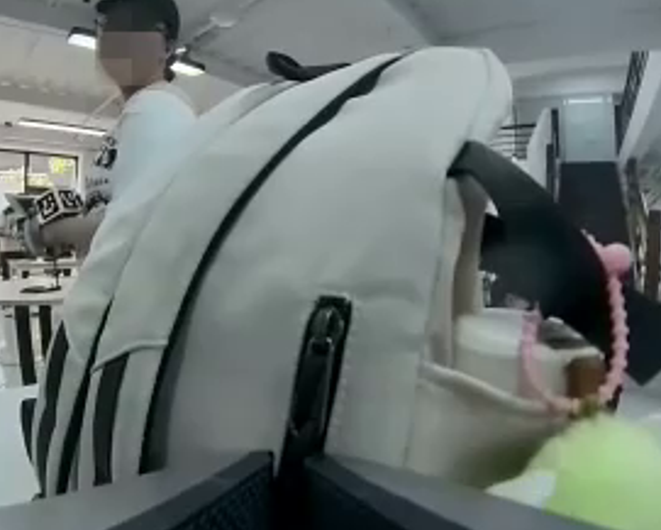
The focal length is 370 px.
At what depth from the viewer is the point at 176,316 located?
5.33 inches

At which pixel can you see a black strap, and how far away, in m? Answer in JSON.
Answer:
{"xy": [315, 367], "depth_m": 0.105}

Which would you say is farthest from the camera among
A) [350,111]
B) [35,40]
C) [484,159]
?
[35,40]

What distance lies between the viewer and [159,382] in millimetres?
130

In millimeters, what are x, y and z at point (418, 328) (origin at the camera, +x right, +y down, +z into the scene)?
(25, 18, 102)

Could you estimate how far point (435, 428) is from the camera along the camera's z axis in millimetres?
99

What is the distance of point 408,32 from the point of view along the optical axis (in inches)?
109.35

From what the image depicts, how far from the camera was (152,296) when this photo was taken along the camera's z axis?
14.7 cm

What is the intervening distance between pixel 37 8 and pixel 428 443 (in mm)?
3422

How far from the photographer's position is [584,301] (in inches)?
4.24

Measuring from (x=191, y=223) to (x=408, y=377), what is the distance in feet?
0.386

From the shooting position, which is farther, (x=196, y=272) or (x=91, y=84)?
(x=91, y=84)

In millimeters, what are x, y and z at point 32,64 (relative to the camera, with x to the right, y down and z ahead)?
(-2926, -2053, 2729)

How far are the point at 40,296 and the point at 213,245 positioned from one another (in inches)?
69.20

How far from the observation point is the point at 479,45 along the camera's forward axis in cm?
291.8

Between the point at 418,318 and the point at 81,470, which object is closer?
the point at 418,318

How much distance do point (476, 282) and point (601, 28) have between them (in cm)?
364.7

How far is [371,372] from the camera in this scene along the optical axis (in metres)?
0.101
